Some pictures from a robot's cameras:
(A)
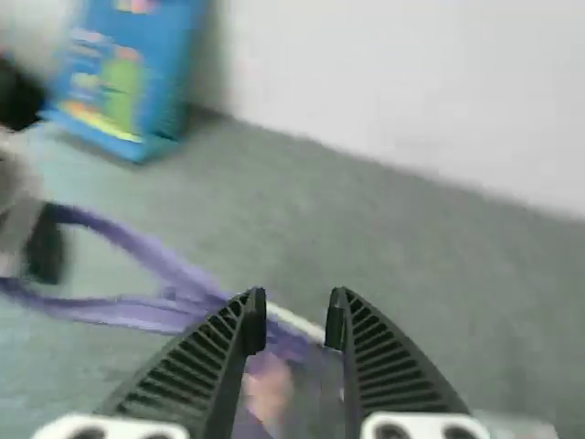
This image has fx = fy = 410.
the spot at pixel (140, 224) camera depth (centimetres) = 44.1
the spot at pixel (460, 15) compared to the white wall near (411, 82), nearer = spot at pixel (460, 15)
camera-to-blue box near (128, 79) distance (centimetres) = 52.3
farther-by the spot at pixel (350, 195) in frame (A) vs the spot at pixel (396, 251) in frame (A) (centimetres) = 6.2
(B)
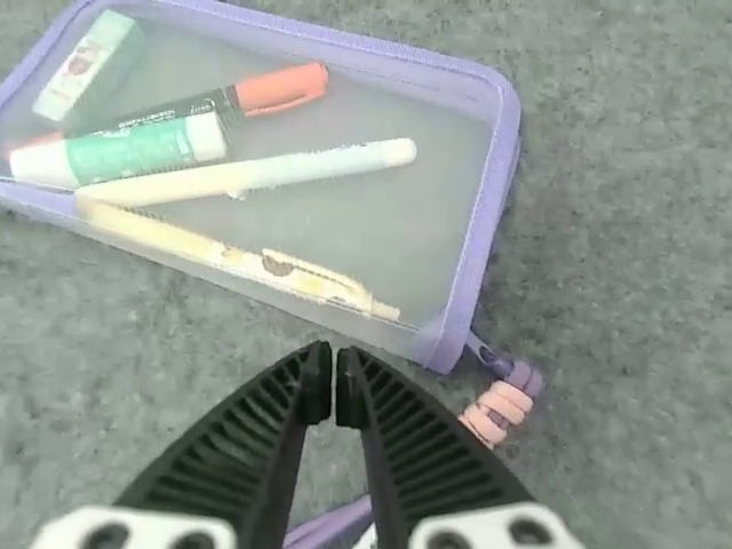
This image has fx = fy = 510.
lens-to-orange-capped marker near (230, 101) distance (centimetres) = 23.9
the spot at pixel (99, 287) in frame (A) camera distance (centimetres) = 38.1
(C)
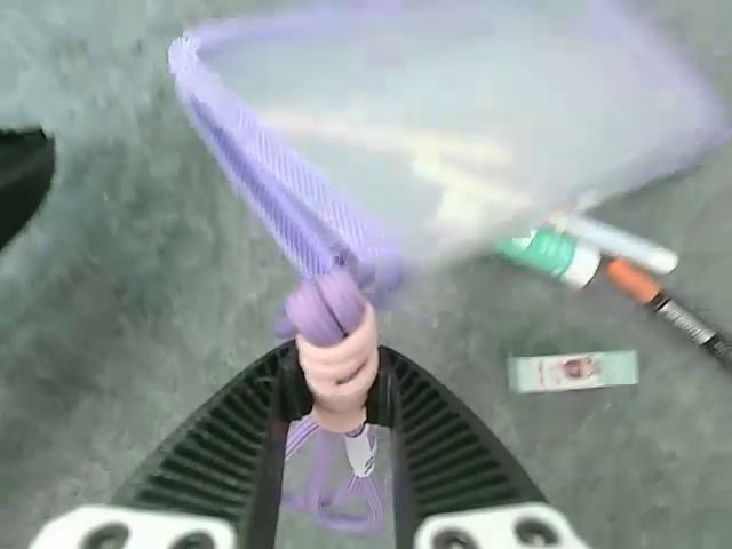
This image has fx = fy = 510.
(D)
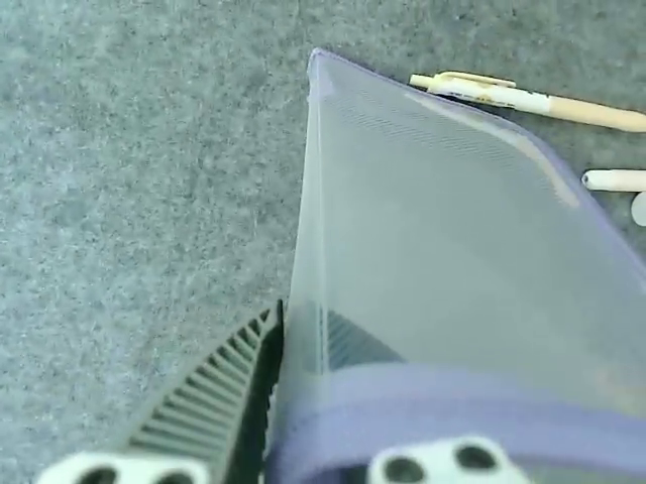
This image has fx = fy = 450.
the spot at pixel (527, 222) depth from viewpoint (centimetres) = 19.5
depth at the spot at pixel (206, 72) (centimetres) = 23.9
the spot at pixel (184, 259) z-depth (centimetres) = 24.4
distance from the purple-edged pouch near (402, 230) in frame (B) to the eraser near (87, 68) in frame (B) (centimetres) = 17.0
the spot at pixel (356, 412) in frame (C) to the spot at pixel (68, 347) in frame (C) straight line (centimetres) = 18.1
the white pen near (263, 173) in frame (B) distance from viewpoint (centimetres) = 22.8
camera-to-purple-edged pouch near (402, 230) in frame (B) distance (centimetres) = 22.0
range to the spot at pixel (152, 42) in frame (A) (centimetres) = 50.7
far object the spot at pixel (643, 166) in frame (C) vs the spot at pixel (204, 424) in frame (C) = spot at pixel (643, 166) in frame (C)
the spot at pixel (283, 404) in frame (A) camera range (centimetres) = 30.2
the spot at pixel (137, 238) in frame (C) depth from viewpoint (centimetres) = 24.8
